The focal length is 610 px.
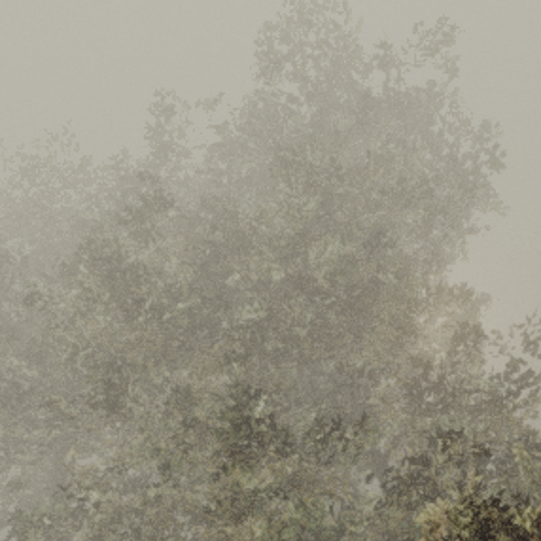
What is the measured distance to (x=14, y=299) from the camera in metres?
17.2

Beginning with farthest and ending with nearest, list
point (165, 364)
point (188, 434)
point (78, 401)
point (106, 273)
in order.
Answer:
point (78, 401)
point (106, 273)
point (165, 364)
point (188, 434)

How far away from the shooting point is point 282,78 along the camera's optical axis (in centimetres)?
1562

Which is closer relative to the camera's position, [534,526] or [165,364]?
[534,526]

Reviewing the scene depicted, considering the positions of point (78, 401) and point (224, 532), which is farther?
point (78, 401)

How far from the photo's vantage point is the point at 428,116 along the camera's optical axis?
16.2 m

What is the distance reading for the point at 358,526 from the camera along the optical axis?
11393 millimetres

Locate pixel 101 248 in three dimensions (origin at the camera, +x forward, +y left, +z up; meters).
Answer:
(12.67, 3.28, 0.38)

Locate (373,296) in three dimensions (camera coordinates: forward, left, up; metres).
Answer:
(12.10, -2.13, -0.54)

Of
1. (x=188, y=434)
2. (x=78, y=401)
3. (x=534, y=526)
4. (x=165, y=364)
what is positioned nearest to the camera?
(x=534, y=526)

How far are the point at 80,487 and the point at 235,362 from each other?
3496 mm

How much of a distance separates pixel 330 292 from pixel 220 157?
7.14m

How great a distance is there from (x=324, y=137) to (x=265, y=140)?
198 centimetres

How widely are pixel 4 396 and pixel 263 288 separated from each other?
6.63 m

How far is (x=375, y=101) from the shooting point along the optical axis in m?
15.7

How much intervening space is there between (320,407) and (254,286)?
3.10 meters

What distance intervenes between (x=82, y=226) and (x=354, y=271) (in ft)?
32.1

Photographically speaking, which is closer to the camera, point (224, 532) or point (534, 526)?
point (534, 526)

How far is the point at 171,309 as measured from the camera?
11.2 meters

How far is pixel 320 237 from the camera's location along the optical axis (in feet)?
37.5

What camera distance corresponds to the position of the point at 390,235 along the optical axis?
13.8m

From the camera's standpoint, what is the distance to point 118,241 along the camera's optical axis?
517 inches

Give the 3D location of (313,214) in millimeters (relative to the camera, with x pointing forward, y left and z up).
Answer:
(11152, -834, 987)
